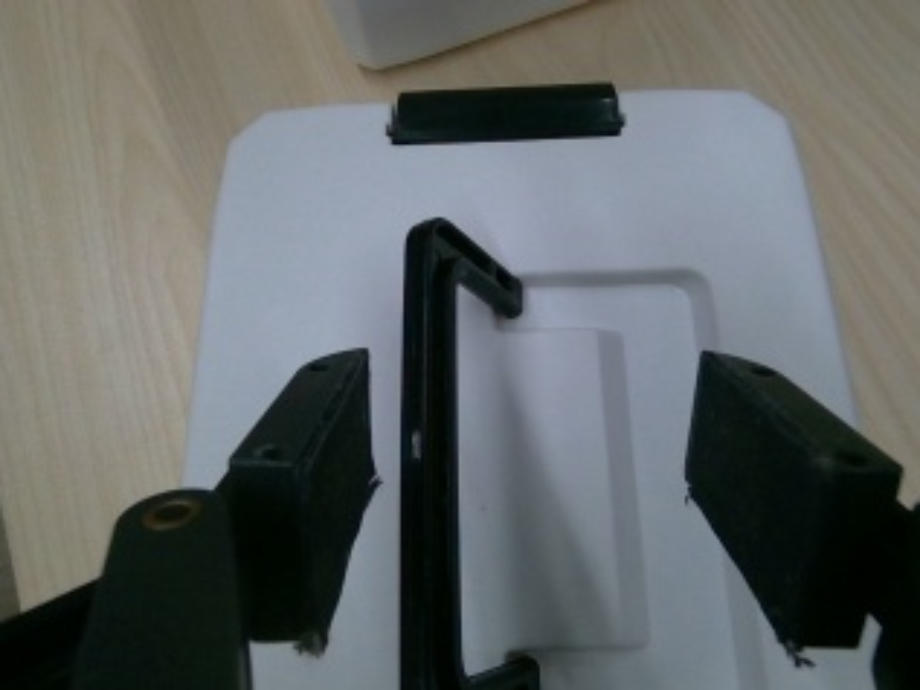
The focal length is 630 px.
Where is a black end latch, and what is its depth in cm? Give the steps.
Pixel: (506, 114)
Endpoints: (389, 118), (618, 109)
Size in the image = √((618 - 389)² + (118 - 109)²) = 229 px
Actual size ≈ 6.9 cm
Depth = focal length · actual size / size in the image = 630 · 6.9 / 229 = 19.0 cm
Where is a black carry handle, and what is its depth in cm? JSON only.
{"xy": [433, 465], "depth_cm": 10.2}
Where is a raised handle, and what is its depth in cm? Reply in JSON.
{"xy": [433, 508], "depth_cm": 11.5}
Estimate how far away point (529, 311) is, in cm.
17.4
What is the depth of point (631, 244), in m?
0.177
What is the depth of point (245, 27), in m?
0.242
